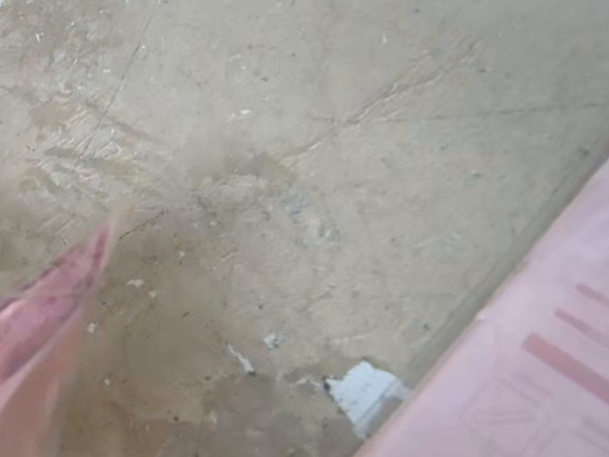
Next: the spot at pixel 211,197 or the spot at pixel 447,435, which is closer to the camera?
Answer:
Closer: the spot at pixel 447,435
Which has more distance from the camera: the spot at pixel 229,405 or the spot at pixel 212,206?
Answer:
Probably the spot at pixel 212,206.
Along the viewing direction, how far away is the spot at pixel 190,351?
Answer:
About 17.2 cm.
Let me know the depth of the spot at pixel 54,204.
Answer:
Estimated at 20.1 cm.
